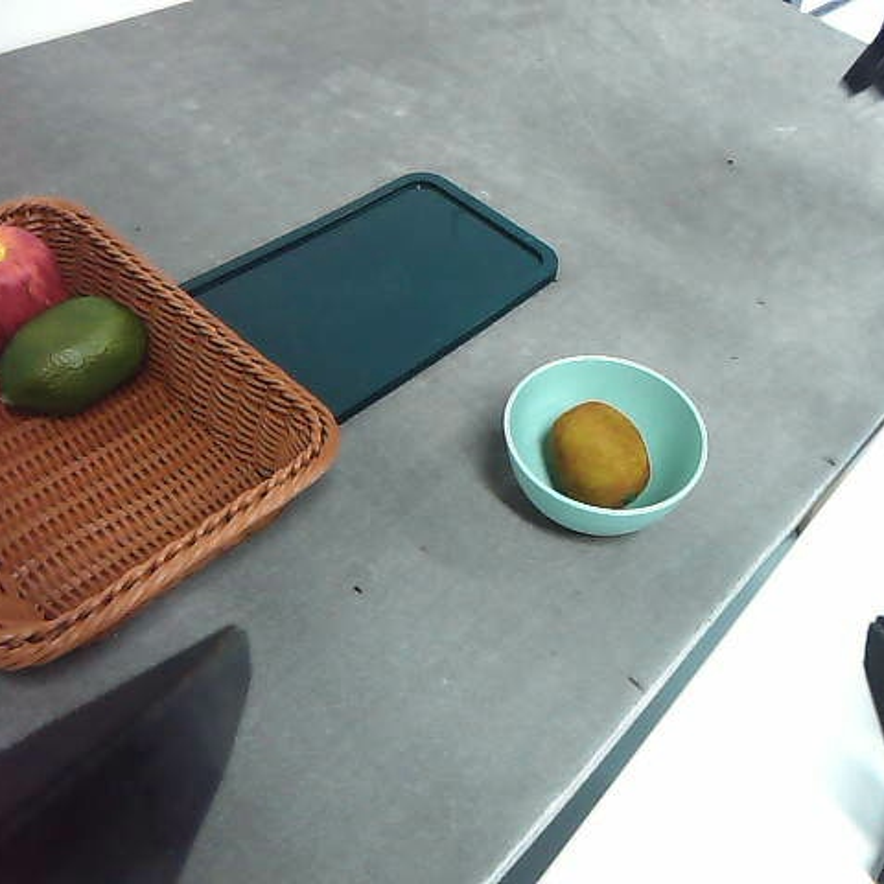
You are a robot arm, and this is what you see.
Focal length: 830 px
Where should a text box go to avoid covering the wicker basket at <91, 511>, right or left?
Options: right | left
right
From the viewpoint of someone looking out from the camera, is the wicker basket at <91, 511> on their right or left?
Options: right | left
left
